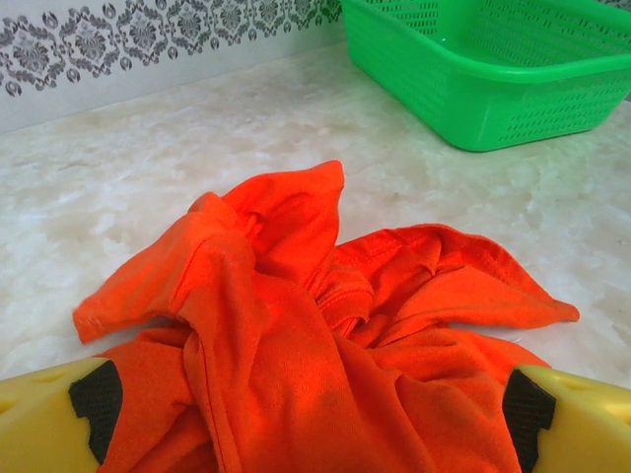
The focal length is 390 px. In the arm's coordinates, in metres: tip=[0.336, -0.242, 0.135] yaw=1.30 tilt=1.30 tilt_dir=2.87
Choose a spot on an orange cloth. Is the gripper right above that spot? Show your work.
Orange cloth: at (296, 335)
Going straight down, the gripper lands at: (307, 466)
Gap right in the picture ≈ -0.006 m
Gap up in the picture ≈ 0.052 m
Picture right, in the arm's axes = (cos(yaw), sin(yaw)) = (cos(1.30), sin(1.30)) = (0.267, 0.964)
Picture up, in the arm's axes = (-sin(yaw), cos(yaw)) = (-0.964, 0.267)
Move = gap right × picture right + gap up × picture up = -0.006 × (0.267, 0.964) + 0.052 × (-0.964, 0.267) = (-0.052, 0.008) m
Target = tip + move = (0.336, -0.242) + (-0.052, 0.008) = (0.284, -0.234) m
Distance to move = √((-0.052)² + 0.008²) = 0.053 m
Lined up (within 0.02 m)? 0.053 ≥ 0.02, so no
